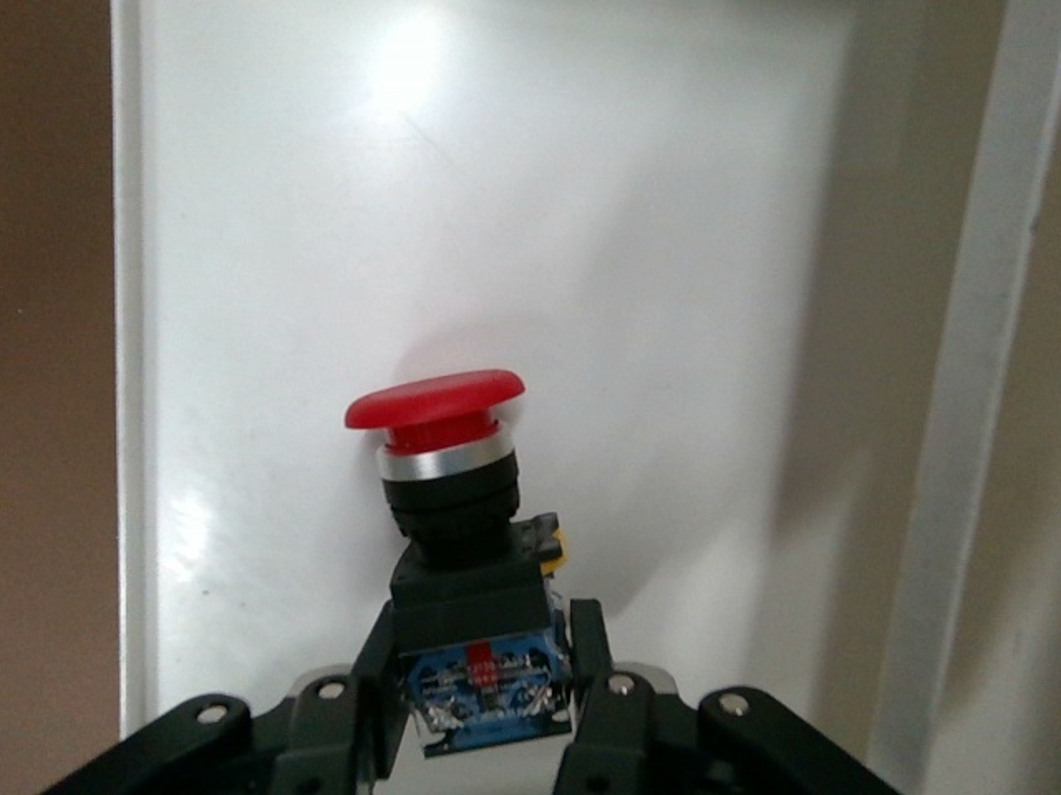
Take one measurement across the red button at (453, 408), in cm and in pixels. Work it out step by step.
Real size ≈ 3.3 cm
Edges: (372, 428), (522, 393)
Size in pixels = √((522 - 372)² + (428 - 393)²) = 154 px
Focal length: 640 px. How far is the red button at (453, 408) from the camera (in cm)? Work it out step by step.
Depth = focal length × real size / size in pixels = 640 × 3.3 / 154 = 13.7 cm
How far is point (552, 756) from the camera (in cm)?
18.6
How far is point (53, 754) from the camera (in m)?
0.327
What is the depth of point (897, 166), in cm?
16.2
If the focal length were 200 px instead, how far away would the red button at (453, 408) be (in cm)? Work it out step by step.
Depth = focal length × real size / size in pixels = 200 × 3.3 / 154 = 4.3 cm
